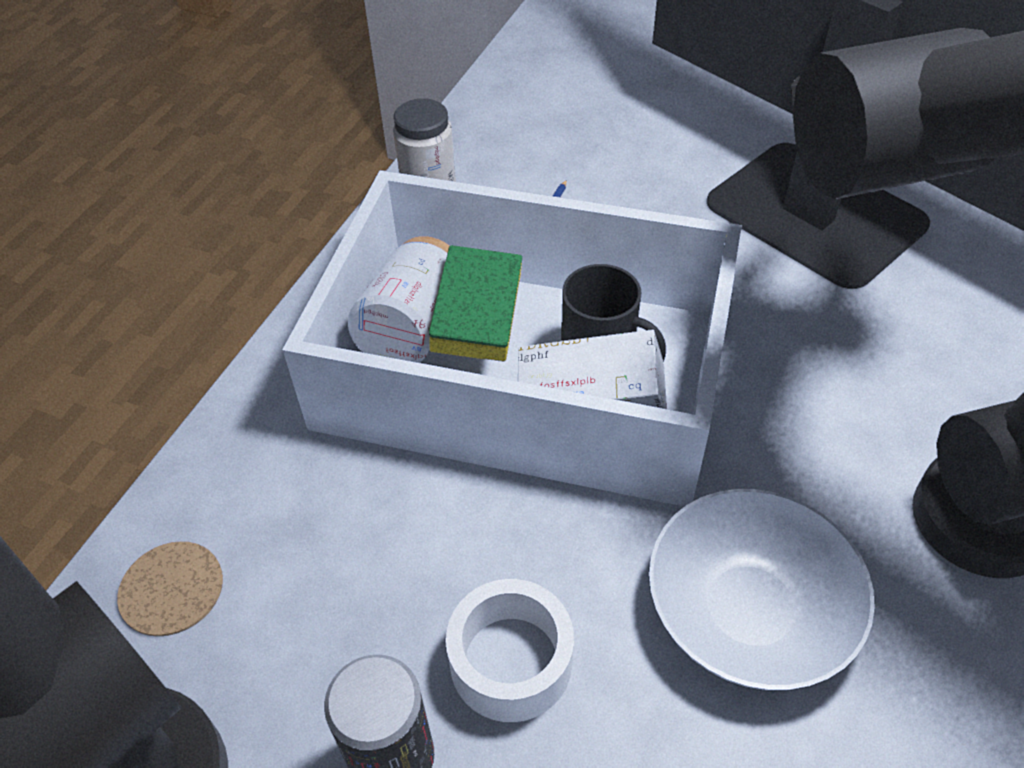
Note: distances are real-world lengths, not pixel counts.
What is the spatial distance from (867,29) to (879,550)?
1.619 ft

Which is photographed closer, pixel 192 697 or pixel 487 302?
pixel 192 697

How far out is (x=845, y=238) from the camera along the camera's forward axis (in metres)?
1.09

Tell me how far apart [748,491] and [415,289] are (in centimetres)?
35.7

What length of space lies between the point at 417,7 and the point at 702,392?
162.4 centimetres

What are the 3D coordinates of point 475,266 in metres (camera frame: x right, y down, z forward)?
(-0.035, -0.113, 0.921)

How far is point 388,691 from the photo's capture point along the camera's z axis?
650 millimetres

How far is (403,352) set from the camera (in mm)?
914

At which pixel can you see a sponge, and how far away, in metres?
[476, 303], 0.895 metres

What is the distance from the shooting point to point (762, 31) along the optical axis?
104.0 centimetres

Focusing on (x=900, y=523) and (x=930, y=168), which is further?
(x=900, y=523)

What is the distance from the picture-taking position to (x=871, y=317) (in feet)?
3.37

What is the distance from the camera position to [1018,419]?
732 mm

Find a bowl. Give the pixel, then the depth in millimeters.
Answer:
(761,589), 821 millimeters

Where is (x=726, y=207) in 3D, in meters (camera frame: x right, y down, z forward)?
(0.254, -0.209, 1.129)

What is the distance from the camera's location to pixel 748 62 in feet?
3.53

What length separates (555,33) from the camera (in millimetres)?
1396

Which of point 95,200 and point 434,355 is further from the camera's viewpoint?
point 95,200

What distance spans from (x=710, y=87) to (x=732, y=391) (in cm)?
53.4
